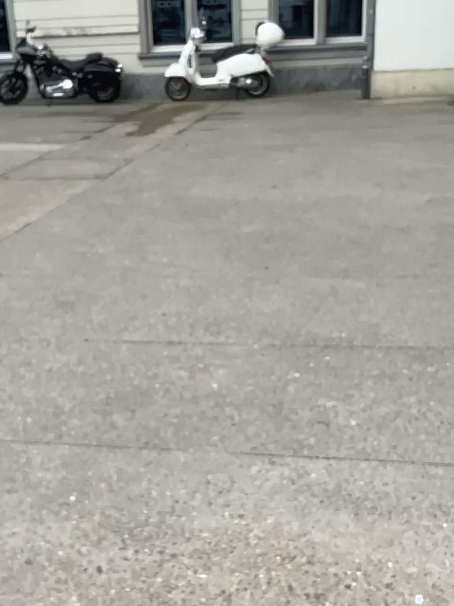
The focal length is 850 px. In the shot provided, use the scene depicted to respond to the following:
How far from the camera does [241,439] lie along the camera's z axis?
324 centimetres

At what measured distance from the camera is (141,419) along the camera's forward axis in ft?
11.3

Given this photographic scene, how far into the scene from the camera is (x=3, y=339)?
14.4 feet

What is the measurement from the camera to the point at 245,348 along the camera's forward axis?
4135 millimetres

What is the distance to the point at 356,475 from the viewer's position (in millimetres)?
2948

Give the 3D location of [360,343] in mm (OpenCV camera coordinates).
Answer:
(642, 200, 4120)

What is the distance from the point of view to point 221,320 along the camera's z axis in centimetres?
452

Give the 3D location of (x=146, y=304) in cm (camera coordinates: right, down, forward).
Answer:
(-46, 1, 481)

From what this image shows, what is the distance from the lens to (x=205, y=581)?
7.88 feet

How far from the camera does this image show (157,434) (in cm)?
329

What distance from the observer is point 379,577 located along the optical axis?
94.1 inches
